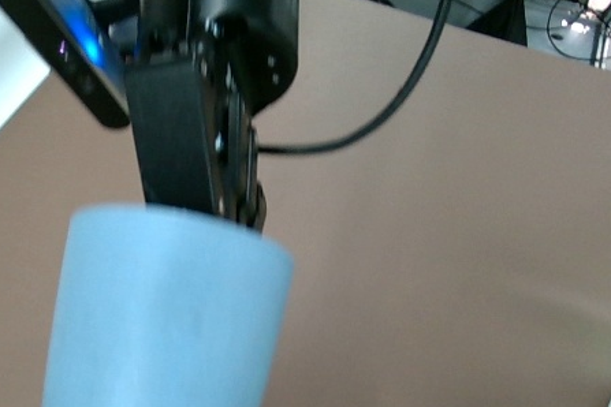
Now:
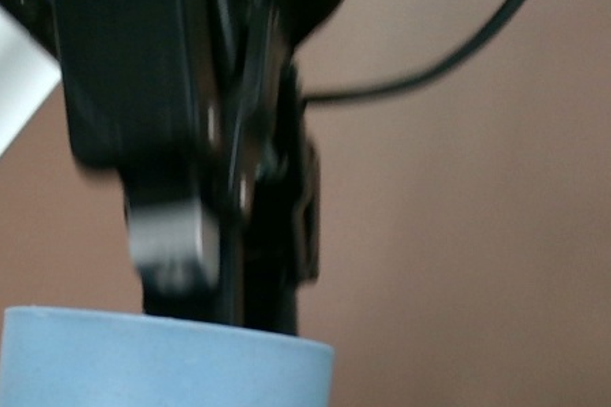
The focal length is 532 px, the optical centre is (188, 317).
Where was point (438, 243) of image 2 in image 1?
[375, 263]
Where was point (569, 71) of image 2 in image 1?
[492, 121]
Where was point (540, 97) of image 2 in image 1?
[468, 141]
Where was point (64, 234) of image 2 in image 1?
[39, 231]
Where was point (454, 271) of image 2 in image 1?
[387, 288]
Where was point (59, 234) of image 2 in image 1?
[34, 231]
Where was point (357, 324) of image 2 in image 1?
[302, 330]
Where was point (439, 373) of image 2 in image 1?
[369, 376]
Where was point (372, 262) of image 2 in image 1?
[318, 276]
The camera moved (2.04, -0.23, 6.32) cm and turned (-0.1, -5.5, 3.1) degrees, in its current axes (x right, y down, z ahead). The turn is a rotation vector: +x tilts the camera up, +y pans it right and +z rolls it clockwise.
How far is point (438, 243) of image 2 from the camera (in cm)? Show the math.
In image 1: (375, 263)
Lens distortion: small
With the camera's turn undone = (375, 263) rotated by (0.1, 5.5, -3.1) degrees = (431, 248)
Shift in x = 431 - 438 = -7 px, too small to triangulate
Estimated depth ~ 63.9 cm
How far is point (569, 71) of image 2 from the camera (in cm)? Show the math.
In image 1: (492, 121)
Lens distortion: small
With the camera's turn undone = (492, 121) rotated by (0.1, 5.5, -3.1) degrees = (552, 89)
Shift in y = 89 - 71 = 18 px
Pixels from centre = 89 - 317 = -228 px
Depth = (focal length * move down - pixels from centre * move ahead) / shift = (532 * (-0.23) - (-228) * 6.32) / 18 = (-122.36 - (-1440.96)) / 18 = 1318.6 / 18 = 73.3 cm
